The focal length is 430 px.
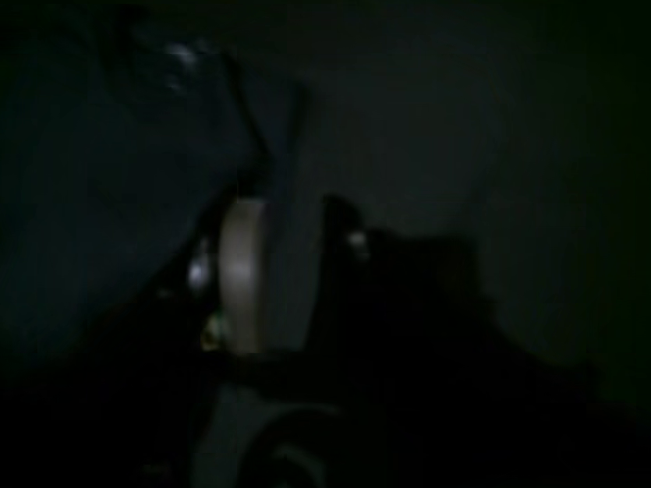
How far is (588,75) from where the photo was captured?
9.83 inches

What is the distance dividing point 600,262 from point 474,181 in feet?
0.246

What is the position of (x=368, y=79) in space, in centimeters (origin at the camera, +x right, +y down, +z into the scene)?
(2.4, -9.6, 25.2)

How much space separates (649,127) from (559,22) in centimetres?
7.7

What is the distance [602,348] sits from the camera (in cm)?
22.6

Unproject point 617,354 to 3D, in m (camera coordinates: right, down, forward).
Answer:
(0.144, 0.055, 0.226)

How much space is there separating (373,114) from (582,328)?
0.156 m

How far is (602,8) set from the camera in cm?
25.7

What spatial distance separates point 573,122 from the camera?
0.246 meters

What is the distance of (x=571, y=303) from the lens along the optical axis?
230 mm

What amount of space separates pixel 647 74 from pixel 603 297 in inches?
5.02

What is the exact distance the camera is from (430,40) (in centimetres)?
25.6

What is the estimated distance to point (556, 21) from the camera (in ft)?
0.840

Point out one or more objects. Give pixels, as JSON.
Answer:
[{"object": "t-shirt", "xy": [100, 189]}]

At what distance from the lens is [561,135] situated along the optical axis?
245 millimetres
